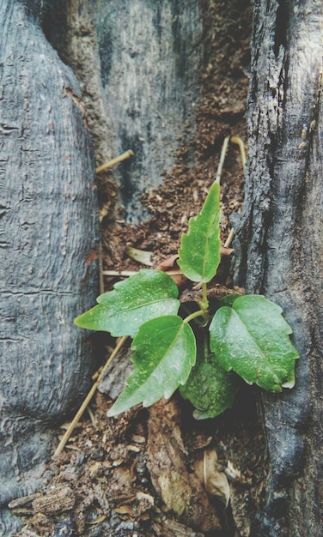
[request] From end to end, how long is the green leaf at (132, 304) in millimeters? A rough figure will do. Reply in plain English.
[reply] The length of the green leaf at (132, 304) is about 49 millimetres.
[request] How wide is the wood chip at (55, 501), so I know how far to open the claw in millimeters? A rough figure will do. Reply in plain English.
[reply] The wood chip at (55, 501) is approximately 11 millimetres in width.
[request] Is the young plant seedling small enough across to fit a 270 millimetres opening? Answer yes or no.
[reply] yes
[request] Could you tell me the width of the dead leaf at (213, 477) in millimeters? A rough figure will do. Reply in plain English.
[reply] A grasp on the dead leaf at (213, 477) requires a jaw opening of about 12 millimetres.
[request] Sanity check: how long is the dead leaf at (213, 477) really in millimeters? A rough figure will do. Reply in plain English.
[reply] The span of the dead leaf at (213, 477) along its longest direction is 28 millimetres.
